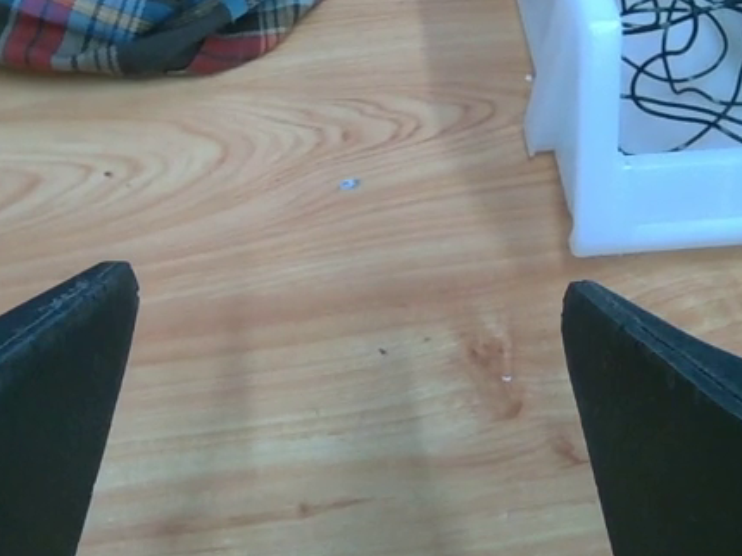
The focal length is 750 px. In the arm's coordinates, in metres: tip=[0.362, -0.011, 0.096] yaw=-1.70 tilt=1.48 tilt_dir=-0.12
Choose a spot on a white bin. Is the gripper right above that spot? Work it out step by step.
White bin: at (708, 194)
Spot straight below the gripper: (365, 425)
Offset right in the image: about 0.098 m
Offset up in the image: about 0.053 m
Image right, in the arm's axes = (cos(yaw), sin(yaw)) = (cos(-1.70), sin(-1.70)) = (-0.129, -0.992)
Image up, in the arm's axes = (-sin(yaw), cos(yaw)) = (0.992, -0.129)
Move = offset right * image right + offset up * image up = 0.098 * (-0.129, -0.992) + 0.053 * (0.992, -0.129) = (0.040, -0.104) m
Goal = tip + move = (0.362, -0.011) + (0.040, -0.104) = (0.402, -0.115) m
Distance to move = sqrt(0.040^2 + (-0.104)^2) = 0.111 m
Lined up (within 0.02 m)? 0.111 >= 0.02, so no
